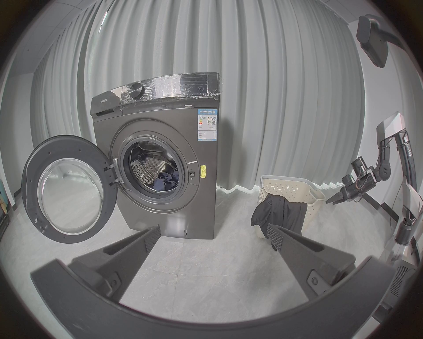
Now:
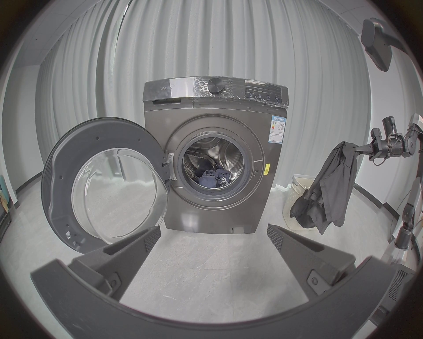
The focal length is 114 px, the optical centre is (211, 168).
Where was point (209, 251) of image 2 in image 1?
[163, 254]
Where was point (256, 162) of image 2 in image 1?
[190, 164]
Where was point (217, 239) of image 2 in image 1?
[174, 242]
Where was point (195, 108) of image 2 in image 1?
[124, 115]
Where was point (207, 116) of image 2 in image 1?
[135, 121]
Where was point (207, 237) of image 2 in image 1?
[164, 239]
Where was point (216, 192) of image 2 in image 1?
[162, 195]
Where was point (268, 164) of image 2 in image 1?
[203, 166]
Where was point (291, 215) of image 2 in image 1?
[253, 223]
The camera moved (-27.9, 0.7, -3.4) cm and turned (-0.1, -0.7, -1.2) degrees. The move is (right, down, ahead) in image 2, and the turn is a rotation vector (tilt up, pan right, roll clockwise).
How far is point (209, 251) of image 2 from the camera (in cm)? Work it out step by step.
In image 1: (163, 254)
Lens distortion: too large to triangulate
Depth ~ 58.3 cm
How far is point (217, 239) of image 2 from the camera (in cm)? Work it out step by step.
In image 1: (174, 242)
Lens distortion: too large to triangulate
Depth ~ 66.2 cm
